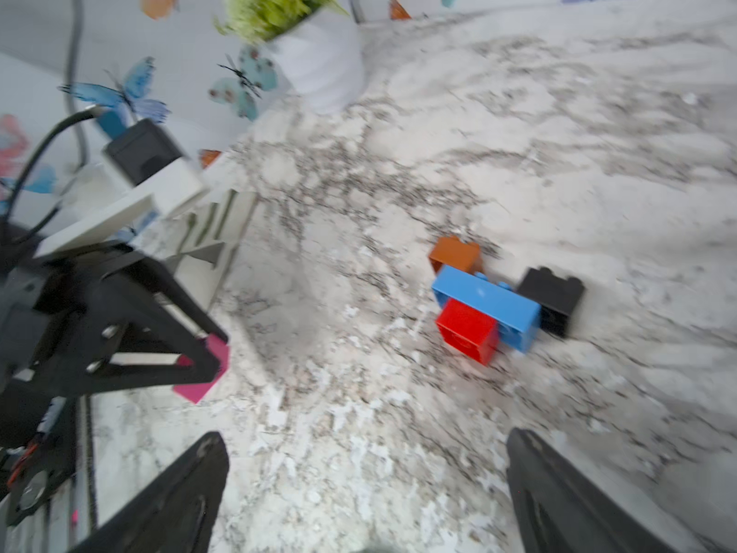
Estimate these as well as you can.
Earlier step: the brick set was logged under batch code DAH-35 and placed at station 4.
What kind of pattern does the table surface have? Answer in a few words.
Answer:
Grey and white marbling
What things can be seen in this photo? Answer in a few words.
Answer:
Toy bricks, robot arm, potted plant, butterfly decorations
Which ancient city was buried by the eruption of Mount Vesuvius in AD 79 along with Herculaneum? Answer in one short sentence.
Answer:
Pompeii was buried by the eruption.
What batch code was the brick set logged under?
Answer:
The brick set was logged under batch code DAH-35.
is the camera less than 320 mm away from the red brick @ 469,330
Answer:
Yes
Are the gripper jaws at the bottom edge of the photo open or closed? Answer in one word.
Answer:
Open
